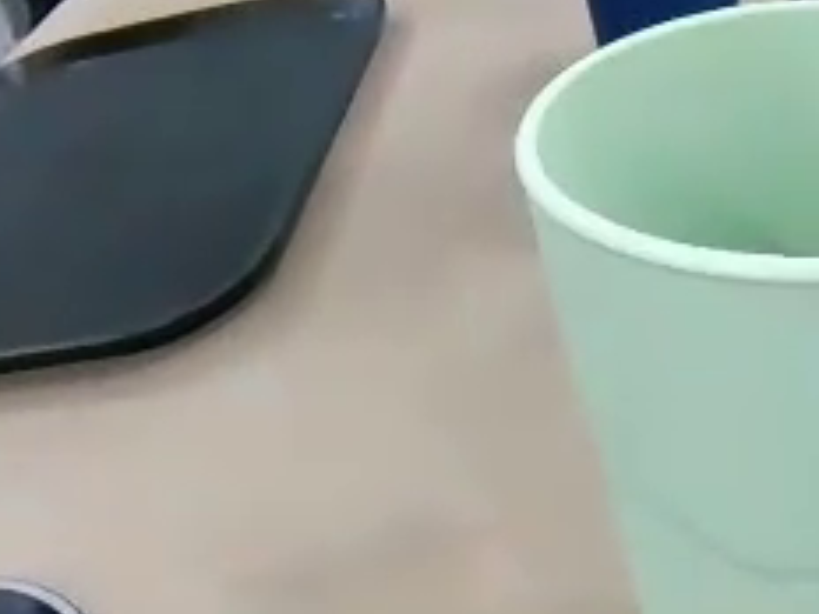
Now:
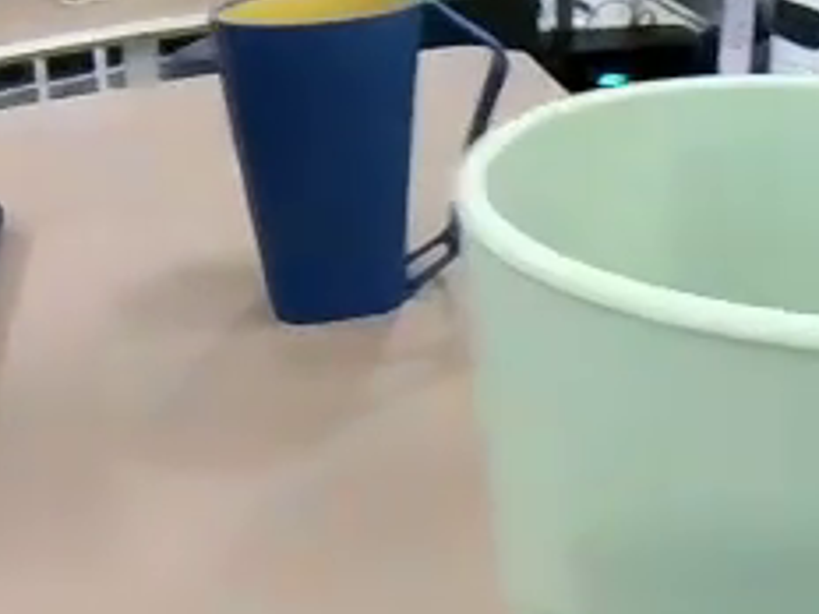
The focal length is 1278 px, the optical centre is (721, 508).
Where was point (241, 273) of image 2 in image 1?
hidden
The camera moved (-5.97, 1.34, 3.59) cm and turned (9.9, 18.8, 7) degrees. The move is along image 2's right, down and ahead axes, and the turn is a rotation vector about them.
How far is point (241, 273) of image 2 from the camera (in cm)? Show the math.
In image 1: hidden, so can't triangulate
Estimated depth ≈ 50.2 cm
